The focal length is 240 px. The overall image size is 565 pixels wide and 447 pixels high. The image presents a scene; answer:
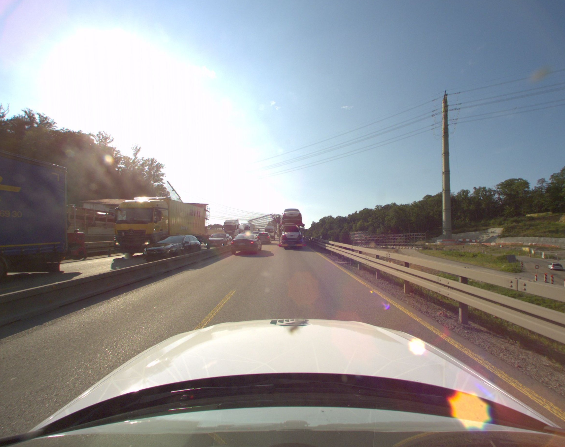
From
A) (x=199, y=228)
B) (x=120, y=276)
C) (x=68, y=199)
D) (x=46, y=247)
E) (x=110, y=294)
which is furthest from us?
(x=199, y=228)

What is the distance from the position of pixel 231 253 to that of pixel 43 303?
12.1 metres

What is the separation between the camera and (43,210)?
8512 millimetres

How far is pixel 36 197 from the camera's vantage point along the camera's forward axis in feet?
27.1

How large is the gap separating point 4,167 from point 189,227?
13406 millimetres

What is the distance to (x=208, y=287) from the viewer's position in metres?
6.60

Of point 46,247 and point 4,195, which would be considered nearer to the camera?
point 4,195

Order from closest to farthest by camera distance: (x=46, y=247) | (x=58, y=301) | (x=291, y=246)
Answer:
(x=58, y=301) < (x=46, y=247) < (x=291, y=246)

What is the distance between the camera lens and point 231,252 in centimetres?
1680

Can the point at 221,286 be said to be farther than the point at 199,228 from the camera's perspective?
No

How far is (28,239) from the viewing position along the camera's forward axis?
7.96 metres

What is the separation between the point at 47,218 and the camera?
8613 mm

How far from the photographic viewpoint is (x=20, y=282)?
7774 mm

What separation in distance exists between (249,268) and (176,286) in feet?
12.2

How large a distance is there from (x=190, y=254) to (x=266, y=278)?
5.68 metres

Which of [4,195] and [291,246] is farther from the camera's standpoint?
[291,246]

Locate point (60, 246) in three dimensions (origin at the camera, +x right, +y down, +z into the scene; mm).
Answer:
(-8378, 844, 9064)

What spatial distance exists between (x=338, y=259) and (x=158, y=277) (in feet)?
30.1

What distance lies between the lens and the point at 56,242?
347 inches

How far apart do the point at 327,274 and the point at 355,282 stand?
1.55 metres

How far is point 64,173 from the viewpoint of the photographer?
929cm

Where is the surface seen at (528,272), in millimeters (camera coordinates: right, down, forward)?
(48764, 9589, 45515)

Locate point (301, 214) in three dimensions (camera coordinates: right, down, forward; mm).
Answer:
(2123, -909, 25415)
